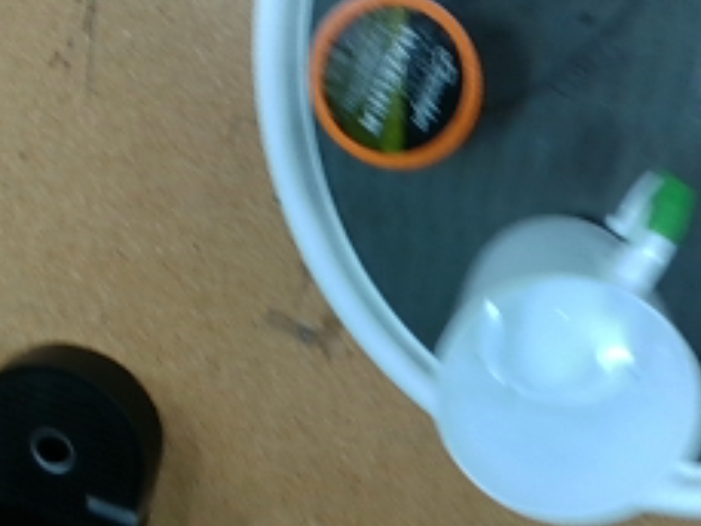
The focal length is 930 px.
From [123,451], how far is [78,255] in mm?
121

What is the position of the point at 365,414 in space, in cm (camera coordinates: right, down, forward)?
(0.9, 9.2, 56.5)

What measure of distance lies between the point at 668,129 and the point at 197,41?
0.289 meters

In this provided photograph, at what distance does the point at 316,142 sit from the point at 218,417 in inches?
11.80

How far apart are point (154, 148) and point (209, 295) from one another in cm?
9.1

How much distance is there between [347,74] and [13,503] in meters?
0.441

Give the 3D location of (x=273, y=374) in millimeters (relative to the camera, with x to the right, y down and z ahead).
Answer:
(-46, 68, 570)

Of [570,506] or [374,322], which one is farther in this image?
[374,322]

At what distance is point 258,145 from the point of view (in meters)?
0.525

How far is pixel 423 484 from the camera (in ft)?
1.876

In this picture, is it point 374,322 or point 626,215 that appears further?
point 374,322

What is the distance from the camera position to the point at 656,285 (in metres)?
0.324

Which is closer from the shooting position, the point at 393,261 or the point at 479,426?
the point at 479,426

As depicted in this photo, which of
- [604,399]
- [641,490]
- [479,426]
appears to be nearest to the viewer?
[641,490]

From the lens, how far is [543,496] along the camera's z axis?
27.0cm

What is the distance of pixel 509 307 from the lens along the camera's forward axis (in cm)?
31.9

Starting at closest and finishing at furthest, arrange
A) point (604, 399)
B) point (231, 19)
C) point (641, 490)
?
point (641, 490) < point (604, 399) < point (231, 19)

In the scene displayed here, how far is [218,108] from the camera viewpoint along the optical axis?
52.3 centimetres

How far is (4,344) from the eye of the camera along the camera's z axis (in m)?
0.604

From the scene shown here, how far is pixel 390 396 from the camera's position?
558mm

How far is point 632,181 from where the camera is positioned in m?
0.315

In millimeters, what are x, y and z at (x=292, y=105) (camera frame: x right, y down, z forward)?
(-20, -54, 324)

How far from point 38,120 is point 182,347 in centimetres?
15.5
